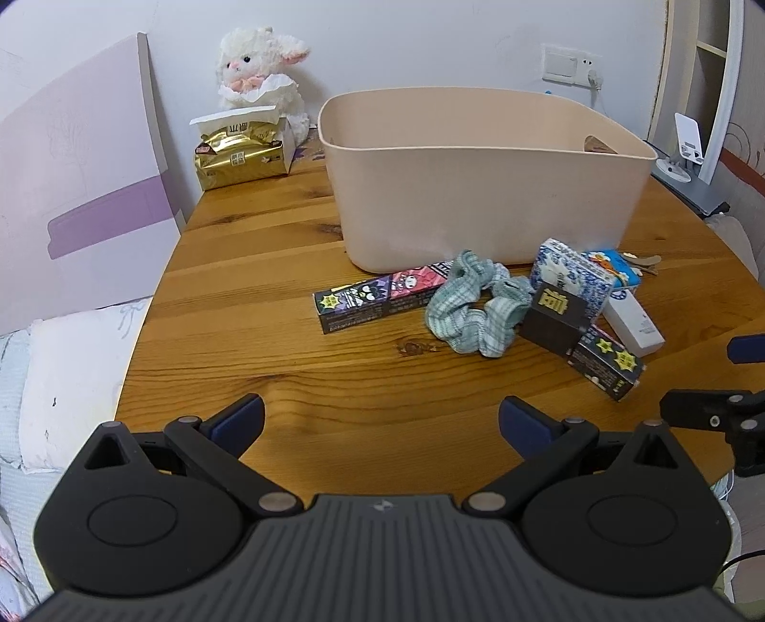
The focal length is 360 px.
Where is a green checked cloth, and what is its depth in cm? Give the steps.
Location: (487, 331)
Edge pixels: (439, 288), (514, 326)
Size in the image = √((514 − 439)² + (326 − 288)²) = 84 px
True size ≈ 5.7 cm
Depth = focal length × true size ÷ size in the image = 360 × 5.7 ÷ 84 = 24.4 cm
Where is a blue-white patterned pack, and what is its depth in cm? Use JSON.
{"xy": [559, 264], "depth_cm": 24.5}
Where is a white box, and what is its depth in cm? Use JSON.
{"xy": [630, 322], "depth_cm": 23.6}
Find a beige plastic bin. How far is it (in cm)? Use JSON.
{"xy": [434, 171], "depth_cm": 21.9}
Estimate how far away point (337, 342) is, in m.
0.262
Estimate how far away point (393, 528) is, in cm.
5.3
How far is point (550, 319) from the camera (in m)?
0.227
